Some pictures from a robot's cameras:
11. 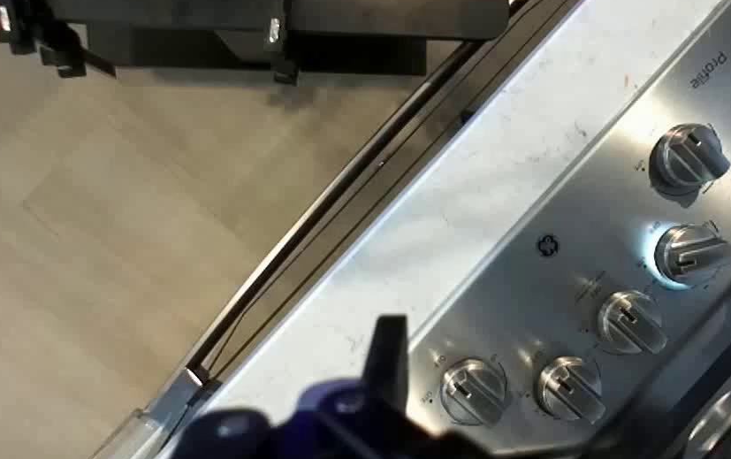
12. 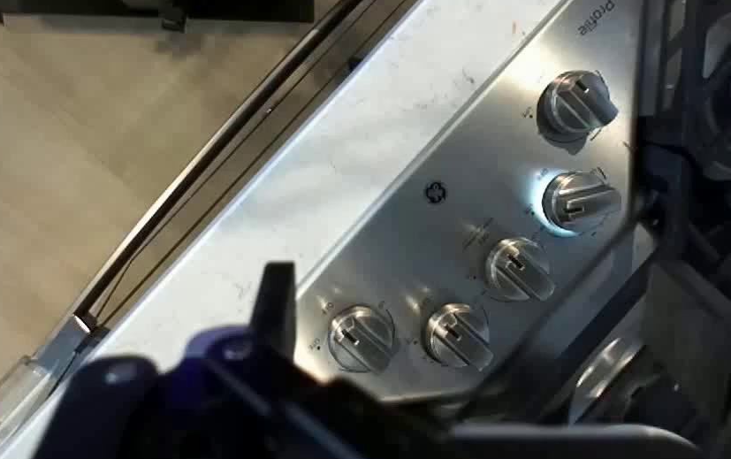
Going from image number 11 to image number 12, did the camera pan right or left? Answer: Right
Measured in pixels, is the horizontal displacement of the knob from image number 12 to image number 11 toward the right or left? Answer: Right
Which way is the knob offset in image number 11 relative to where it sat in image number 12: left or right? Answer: Right
